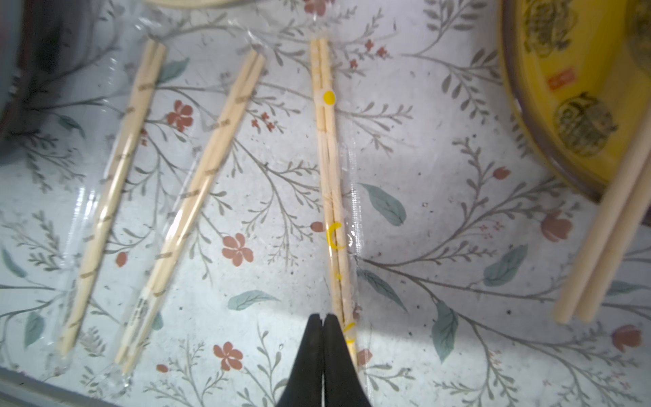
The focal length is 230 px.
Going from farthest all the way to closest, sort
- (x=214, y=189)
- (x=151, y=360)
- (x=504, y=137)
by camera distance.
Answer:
(x=151, y=360), (x=214, y=189), (x=504, y=137)

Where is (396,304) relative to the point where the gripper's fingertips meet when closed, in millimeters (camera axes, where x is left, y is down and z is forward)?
(-37, 0, 22)

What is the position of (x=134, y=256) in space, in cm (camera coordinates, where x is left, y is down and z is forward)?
(11.6, 3.3, 13.9)

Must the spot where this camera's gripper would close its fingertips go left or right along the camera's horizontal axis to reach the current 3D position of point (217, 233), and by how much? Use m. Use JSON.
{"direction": "left", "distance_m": 0.060}

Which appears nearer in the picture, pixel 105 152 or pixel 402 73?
pixel 402 73

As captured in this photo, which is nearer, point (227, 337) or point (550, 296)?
point (550, 296)

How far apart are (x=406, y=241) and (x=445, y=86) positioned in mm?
68

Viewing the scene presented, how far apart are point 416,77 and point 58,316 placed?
25.9 cm

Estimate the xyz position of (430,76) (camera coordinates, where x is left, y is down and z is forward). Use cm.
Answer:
(-4.8, -5.1, 10.2)

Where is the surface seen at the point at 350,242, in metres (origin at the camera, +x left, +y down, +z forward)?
(-0.014, 0.021, 0.117)

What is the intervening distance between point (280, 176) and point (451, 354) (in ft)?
0.400

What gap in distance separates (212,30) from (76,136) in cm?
10.3

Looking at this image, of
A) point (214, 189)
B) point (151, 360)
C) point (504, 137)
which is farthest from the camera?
point (151, 360)

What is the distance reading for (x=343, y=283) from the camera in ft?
0.389

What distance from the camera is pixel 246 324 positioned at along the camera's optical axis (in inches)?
5.22

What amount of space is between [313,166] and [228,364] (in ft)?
0.405

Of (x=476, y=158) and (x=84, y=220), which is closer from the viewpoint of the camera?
(x=476, y=158)

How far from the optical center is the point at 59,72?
131 mm

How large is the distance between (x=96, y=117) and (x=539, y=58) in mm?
220

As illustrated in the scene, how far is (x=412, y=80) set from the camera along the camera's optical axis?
0.339 ft

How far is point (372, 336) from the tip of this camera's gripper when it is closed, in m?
0.041

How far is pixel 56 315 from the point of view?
15.3cm

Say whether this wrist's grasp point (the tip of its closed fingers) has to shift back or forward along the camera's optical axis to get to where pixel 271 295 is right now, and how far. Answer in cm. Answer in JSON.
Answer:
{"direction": "forward", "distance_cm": 3.3}

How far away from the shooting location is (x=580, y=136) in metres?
0.090

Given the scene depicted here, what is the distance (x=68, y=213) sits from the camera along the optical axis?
14.3 centimetres

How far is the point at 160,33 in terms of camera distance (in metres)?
0.119

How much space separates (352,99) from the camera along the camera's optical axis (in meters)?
0.108
